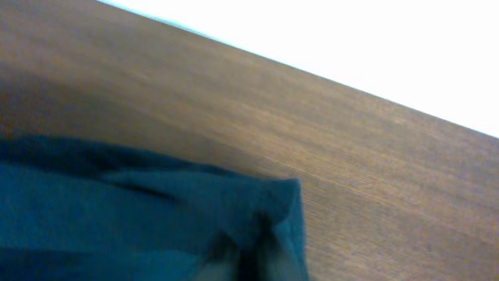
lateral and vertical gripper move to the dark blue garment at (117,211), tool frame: Left 116 mm, down 80 mm.
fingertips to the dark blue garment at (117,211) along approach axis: 104 mm.
